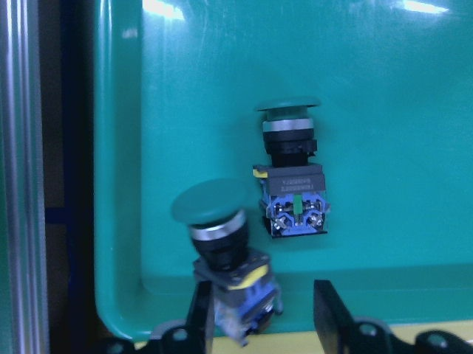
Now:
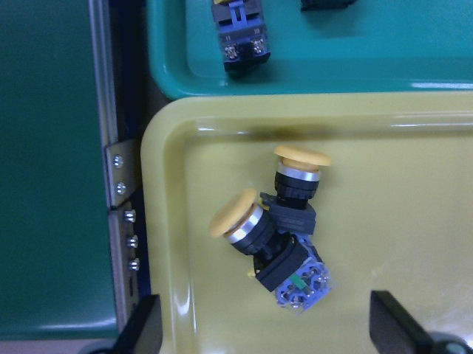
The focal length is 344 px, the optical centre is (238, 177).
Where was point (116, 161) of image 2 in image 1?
out of view
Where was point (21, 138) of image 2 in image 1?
out of view
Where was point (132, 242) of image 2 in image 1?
out of view
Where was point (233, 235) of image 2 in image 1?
moved
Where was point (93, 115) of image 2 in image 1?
out of view
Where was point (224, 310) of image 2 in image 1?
out of view
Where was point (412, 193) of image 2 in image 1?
out of view
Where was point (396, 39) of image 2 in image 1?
[363, 249]
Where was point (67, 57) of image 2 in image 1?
out of view
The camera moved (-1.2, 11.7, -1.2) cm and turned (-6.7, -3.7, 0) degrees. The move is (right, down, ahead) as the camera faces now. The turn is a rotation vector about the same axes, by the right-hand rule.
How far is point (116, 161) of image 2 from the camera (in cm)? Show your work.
Match in image 1: out of view, so can't triangulate
Depth by eye ≈ 18.6 cm
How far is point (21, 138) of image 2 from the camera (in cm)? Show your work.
Match in image 1: out of view, so can't triangulate
Depth by eye ≈ 17.5 cm
